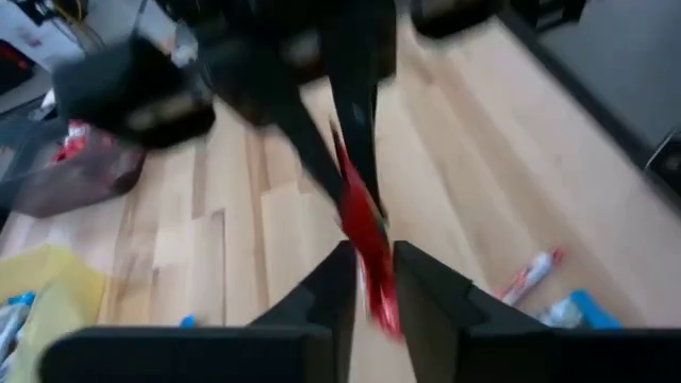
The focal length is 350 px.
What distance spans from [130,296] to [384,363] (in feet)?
0.894

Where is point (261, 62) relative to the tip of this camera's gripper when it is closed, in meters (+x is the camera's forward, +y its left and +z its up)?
(0.016, 0.040, 0.068)

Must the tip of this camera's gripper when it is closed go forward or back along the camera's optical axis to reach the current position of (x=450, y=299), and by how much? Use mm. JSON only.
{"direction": "back", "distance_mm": 42}

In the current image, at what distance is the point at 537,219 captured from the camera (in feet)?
0.883

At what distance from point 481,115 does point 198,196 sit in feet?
1.057

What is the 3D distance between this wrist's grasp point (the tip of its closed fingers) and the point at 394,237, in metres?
0.194

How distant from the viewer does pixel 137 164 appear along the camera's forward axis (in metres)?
0.456

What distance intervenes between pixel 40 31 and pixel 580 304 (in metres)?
3.910

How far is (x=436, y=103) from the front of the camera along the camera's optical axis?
364mm

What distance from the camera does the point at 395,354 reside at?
250 mm

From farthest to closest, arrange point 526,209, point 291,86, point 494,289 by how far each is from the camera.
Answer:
point 526,209 → point 494,289 → point 291,86

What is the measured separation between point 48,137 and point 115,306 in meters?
0.337

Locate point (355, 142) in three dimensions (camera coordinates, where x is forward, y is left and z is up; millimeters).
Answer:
(127, -5, 19)

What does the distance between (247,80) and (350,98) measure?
3.9 cm

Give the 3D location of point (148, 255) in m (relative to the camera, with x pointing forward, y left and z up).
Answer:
(0.376, 0.215, -0.067)

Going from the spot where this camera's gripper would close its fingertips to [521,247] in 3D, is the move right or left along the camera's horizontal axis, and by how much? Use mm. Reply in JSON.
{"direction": "right", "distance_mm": 126}

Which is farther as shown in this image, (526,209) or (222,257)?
(222,257)

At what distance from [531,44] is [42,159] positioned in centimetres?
68.1

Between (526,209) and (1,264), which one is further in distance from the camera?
(1,264)

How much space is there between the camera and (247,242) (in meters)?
0.345

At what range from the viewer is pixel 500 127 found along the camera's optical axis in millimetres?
325

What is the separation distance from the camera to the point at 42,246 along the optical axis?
0.330m

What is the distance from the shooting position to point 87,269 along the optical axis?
356mm

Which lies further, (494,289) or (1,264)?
(1,264)

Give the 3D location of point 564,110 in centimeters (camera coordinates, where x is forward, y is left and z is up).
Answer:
(31.3, -20.2, 7.7)

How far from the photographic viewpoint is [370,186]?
0.420ft

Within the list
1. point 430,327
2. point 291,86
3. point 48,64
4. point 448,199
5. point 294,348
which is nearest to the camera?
point 294,348
